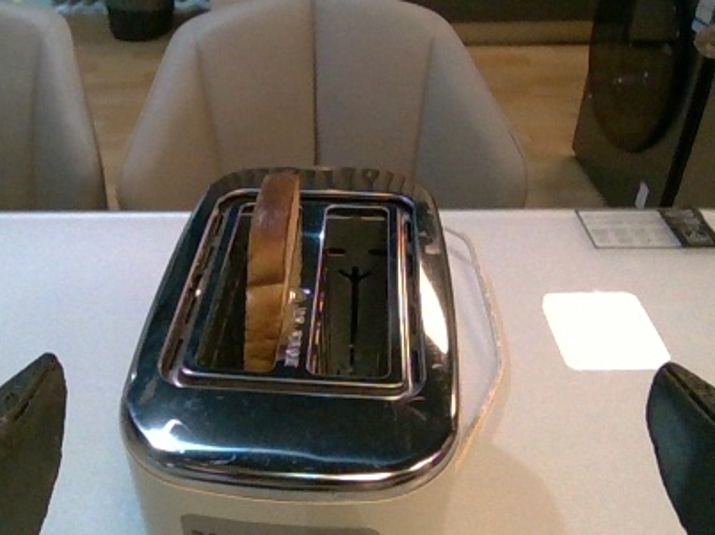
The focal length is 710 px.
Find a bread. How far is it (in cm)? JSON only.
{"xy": [274, 260], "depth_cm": 34.7}
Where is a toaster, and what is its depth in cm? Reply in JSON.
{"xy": [297, 413], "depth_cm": 29.8}
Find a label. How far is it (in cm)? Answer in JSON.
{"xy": [651, 230], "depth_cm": 74.4}
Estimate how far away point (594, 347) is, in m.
0.602
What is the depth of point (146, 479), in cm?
29.6
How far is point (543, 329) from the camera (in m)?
0.619
